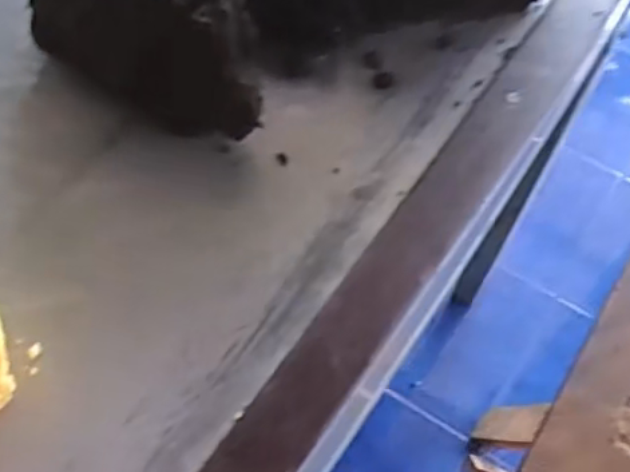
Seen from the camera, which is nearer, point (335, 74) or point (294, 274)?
point (294, 274)

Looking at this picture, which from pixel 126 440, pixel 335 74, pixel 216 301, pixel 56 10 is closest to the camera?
pixel 126 440

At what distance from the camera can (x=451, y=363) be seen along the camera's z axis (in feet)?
4.134

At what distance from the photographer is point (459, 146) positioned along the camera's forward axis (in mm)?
436

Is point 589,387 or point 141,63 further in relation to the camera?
point 589,387

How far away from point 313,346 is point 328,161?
0.120m

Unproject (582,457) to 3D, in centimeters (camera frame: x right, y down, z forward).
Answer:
(21.3, 17.8, 59.6)

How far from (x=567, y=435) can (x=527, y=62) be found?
31.0 cm

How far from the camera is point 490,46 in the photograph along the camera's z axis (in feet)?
1.598

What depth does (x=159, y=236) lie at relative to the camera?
39.9 centimetres

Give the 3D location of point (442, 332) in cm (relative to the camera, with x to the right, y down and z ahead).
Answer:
(20.6, 15.9, 122.4)

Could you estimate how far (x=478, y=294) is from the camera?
4.035 feet

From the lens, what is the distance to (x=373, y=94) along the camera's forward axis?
1.512ft

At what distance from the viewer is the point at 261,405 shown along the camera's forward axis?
34.1 centimetres

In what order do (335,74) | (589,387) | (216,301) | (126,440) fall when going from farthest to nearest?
(589,387), (335,74), (216,301), (126,440)

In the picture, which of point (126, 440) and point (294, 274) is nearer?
point (126, 440)

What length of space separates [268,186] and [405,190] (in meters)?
0.076

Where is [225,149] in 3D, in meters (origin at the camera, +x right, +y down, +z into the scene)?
(-0.051, -0.048, 0.429)

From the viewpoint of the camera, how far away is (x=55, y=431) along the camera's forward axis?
34.0 centimetres

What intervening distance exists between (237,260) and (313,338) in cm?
6.4

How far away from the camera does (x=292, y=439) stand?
13.05 inches

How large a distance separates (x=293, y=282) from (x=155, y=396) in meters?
0.091

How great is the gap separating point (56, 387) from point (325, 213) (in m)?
0.167
